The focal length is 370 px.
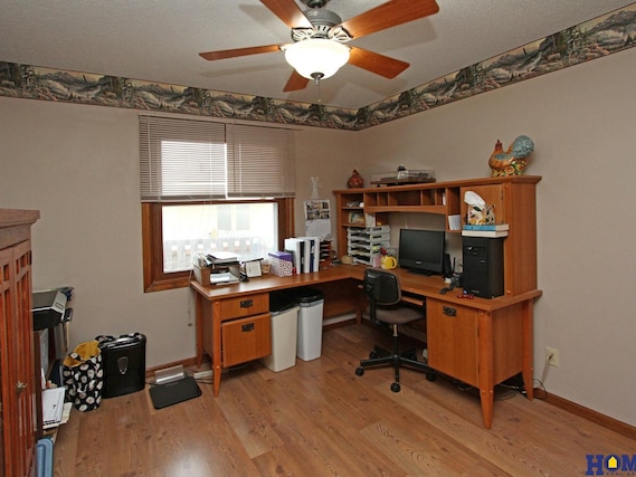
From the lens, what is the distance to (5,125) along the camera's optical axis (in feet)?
8.33

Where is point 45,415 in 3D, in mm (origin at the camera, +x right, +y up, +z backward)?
(-1566, -1014, -2104)

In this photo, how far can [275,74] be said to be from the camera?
116 inches

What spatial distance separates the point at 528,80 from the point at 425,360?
230 centimetres

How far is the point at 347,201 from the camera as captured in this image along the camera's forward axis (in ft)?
13.6

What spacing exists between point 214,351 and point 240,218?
1.33 m

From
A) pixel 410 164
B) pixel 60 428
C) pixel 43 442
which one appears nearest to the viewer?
pixel 43 442

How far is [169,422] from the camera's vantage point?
2.45m

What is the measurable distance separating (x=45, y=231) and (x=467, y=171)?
3295 mm

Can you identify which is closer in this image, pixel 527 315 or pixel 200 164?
pixel 527 315

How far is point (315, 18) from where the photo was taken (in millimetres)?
1668

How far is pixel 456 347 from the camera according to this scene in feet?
8.36

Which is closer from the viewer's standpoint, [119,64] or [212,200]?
[119,64]

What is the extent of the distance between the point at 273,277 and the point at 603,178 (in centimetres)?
250

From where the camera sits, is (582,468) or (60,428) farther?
(60,428)

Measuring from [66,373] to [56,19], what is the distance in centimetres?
223

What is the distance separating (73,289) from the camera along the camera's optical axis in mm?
2797

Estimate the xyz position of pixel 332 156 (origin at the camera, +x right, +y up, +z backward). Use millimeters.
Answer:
(158, 898, -4123)

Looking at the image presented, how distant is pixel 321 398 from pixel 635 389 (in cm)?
192

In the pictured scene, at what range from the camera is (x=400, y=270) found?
138 inches

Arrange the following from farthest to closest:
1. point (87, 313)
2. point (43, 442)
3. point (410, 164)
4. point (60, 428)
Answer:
1. point (410, 164)
2. point (87, 313)
3. point (60, 428)
4. point (43, 442)

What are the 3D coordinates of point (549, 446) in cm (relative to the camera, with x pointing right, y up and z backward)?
(133, -119, -219)

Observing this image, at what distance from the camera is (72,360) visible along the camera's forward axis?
8.47 ft
